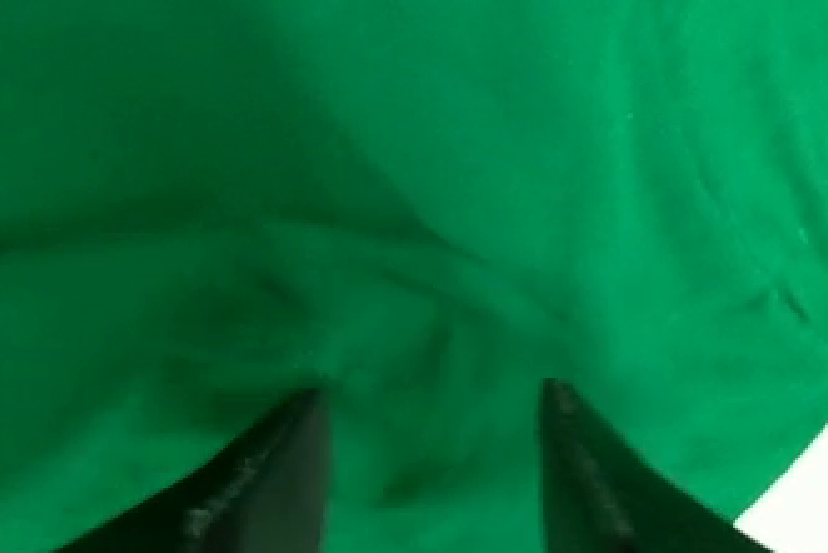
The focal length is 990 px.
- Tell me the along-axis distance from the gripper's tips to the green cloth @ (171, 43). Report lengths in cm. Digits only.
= 2.2
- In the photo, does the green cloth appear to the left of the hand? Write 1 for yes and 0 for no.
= 1
